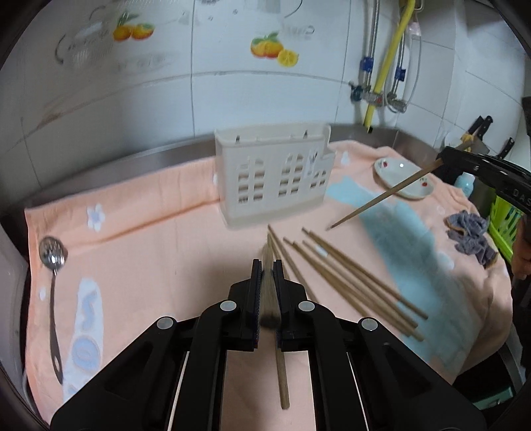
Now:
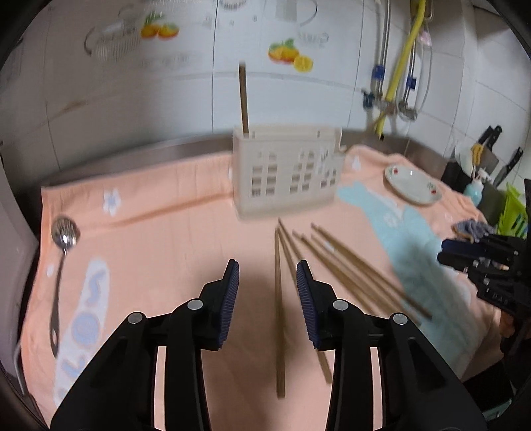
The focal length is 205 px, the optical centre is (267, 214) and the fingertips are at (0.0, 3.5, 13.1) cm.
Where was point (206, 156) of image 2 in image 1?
[189, 162]
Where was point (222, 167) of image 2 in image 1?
[206, 172]
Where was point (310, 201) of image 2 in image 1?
[300, 202]
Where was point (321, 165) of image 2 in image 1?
[310, 167]
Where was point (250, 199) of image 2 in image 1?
[238, 206]
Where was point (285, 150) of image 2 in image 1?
[272, 154]
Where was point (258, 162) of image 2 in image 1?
[244, 168]
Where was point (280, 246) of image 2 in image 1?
[272, 254]
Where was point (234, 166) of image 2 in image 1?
[219, 172]
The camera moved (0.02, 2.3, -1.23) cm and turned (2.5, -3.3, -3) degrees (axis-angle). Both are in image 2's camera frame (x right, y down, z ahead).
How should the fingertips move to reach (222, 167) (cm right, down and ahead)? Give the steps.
In image 1: (206, 172)
Lens distortion: small
Corrected for the turn = (206, 172) rotated by (-2.5, 3.3, 3) degrees = (221, 179)
Disparity in y = 179 - 167 = 12 px
Pixels from centre = 179 - 214 = -35 px
Depth = (focal length * move down - pixels from centre * move ahead) / disparity = (205 * 2.3 - (-35) * (-1.23)) / 12 = (471.5 - 43.05) / 12 = 428.45 / 12 = 35.7 cm
Right of the camera: about -8.1 cm
Down from the camera: about -8.5 cm
Offset = (right, down, depth) - fingertips = (-8.1, -8.5, 35.7) - (0.0, 3.5, 13.1) = (-8.1, -12.0, 22.6) cm
If I closed now, would that point be between the fingertips? no
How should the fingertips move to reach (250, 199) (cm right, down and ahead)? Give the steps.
In image 1: (238, 206)
Lens distortion: small
Corrected for the turn = (238, 206) rotated by (-2.5, 3.3, 3) degrees = (250, 214)
Disparity in y = 214 - 199 = 15 px
Pixels from centre = 214 - 214 = 0 px
Depth = (focal length * move down - pixels from centre * move ahead) / disparity = (205 * 2.3 - 0 * (-1.23)) / 15 = (471.5 - 0) / 15 = 471.5 / 15 = 31.4 cm
Right of the camera = (x - centre x) * depth / focal length = (250 - 267) * 31.4 / 205 = -2.6 cm
Down from the camera = (y - centre y) * depth / focal length = (199 - 214) * 31.4 / 205 = -2.3 cm
Offset = (right, down, depth) - fingertips = (-2.6, -2.3, 31.4) - (0.0, 3.5, 13.1) = (-2.6, -5.8, 18.3) cm
If I closed now, would that point be between the fingertips? no
